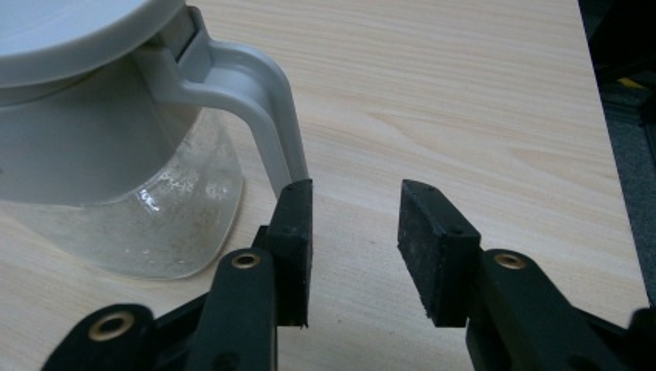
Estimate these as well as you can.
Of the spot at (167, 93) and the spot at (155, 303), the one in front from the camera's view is the spot at (167, 93).
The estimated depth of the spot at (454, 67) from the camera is 10 inches.
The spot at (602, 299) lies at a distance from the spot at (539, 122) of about 4 inches.
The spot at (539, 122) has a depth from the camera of 8 inches.
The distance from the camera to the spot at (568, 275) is 6 inches.
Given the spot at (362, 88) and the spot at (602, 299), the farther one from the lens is the spot at (362, 88).
